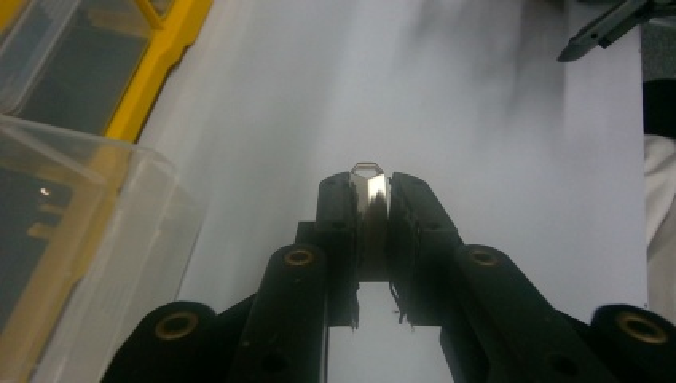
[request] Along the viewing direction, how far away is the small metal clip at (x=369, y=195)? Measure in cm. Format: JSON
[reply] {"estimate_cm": 9.5}
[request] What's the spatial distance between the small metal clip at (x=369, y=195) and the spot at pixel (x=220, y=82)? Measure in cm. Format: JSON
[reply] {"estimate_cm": 21.7}
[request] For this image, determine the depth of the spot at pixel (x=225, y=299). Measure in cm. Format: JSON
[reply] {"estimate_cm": 21.3}
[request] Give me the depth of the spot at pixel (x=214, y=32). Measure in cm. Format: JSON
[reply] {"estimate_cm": 28.4}
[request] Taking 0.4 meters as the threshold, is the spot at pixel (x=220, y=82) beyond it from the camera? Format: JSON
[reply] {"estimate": false}
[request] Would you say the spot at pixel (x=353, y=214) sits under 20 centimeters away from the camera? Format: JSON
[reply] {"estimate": true}
